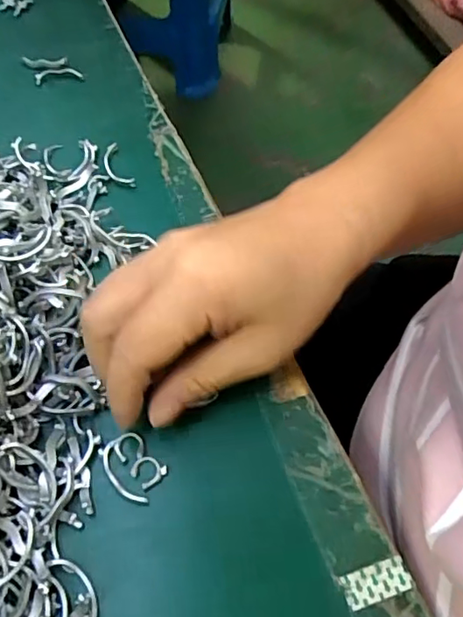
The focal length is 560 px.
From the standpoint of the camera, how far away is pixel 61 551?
0.230 meters

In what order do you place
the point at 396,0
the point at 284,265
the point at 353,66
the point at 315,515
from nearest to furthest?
the point at 284,265 < the point at 315,515 < the point at 396,0 < the point at 353,66

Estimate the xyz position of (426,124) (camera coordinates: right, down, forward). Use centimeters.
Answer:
(9.6, -9.1, 28.0)

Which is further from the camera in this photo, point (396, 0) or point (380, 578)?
point (396, 0)

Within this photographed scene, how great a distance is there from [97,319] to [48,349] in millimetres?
51

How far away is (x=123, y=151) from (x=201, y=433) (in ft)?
0.621

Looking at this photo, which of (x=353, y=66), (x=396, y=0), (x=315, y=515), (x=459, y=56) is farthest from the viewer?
(x=353, y=66)

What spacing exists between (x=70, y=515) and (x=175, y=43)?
150.0 centimetres

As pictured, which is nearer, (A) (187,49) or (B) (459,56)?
(B) (459,56)

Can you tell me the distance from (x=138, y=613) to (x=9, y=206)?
7.75 inches

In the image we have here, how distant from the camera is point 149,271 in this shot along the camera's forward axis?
0.222 meters

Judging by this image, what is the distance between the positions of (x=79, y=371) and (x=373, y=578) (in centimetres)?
15.6

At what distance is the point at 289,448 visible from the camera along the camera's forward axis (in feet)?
0.855

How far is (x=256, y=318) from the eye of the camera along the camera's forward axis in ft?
0.726

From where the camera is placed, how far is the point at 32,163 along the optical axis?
32.7cm

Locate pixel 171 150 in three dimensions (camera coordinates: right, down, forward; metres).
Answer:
(-0.039, -0.101, 0.351)

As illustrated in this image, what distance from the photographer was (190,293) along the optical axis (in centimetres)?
20.9

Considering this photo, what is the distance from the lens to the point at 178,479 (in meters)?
0.251

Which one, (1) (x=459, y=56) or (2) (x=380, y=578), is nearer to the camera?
(2) (x=380, y=578)

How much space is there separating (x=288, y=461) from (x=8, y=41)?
36.1 centimetres

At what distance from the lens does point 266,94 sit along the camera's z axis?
1.490m

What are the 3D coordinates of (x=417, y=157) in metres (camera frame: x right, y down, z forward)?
(0.086, -0.070, 0.261)

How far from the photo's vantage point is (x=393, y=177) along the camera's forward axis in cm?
25.6
